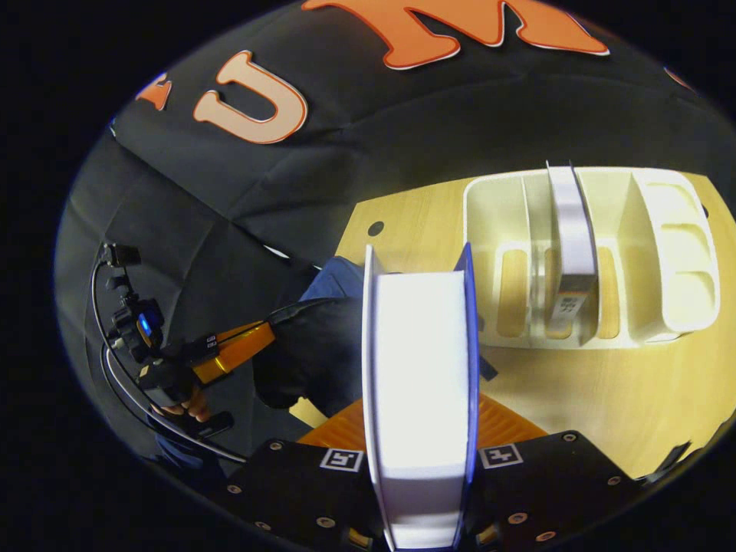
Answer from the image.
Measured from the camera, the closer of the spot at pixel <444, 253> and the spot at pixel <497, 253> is the spot at pixel <497, 253>.
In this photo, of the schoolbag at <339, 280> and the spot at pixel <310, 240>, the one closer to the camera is the schoolbag at <339, 280>.
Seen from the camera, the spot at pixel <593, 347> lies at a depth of 246 millimetres.
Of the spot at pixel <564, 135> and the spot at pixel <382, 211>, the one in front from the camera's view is the spot at pixel <564, 135>.
